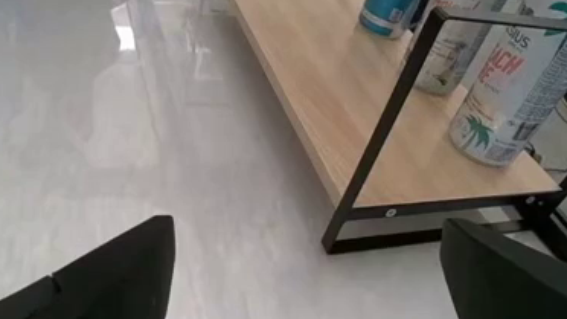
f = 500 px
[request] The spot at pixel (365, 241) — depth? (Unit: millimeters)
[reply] around 362 mm
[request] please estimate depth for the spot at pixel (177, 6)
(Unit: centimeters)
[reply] around 57 cm
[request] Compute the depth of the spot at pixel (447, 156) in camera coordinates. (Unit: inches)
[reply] around 15 in
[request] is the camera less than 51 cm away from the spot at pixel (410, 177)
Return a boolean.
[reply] true
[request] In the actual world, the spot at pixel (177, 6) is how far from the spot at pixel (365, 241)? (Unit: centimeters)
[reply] around 36 cm
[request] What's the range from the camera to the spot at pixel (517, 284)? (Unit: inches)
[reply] around 3 in
